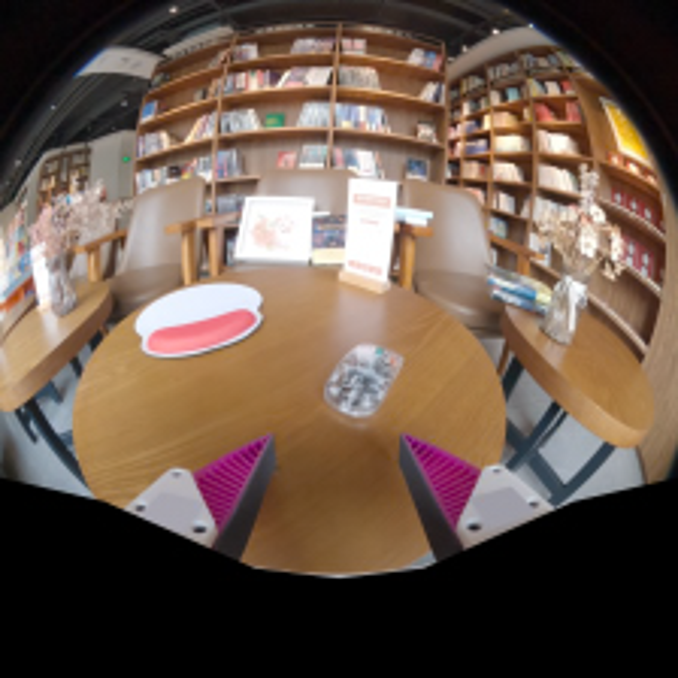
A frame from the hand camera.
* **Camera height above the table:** 193 millimeters
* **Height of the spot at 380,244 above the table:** 92 millimeters
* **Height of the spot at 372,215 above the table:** 146 millimeters
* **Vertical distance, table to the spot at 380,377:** 20 millimeters
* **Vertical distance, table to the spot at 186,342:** 15 millimeters
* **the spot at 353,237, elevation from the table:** 96 millimeters
